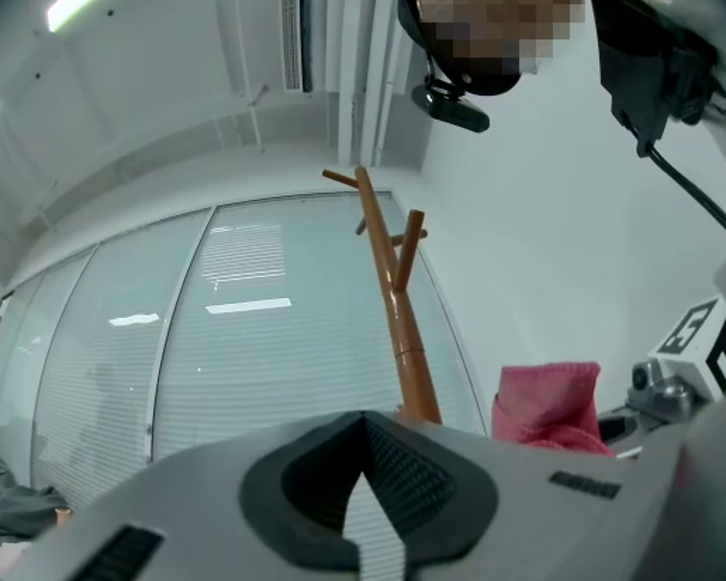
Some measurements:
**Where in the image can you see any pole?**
(403, 329)

